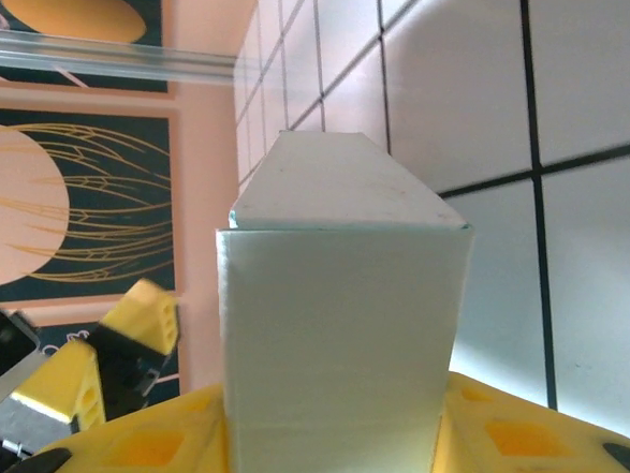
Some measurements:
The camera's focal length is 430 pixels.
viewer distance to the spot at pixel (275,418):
7.7 centimetres
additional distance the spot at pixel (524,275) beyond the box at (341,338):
8.0 centimetres
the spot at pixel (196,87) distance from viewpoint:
77.5 centimetres
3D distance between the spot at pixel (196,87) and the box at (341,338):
79.1 centimetres
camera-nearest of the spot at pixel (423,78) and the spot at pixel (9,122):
the spot at pixel (423,78)
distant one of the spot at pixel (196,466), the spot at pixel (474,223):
the spot at pixel (474,223)
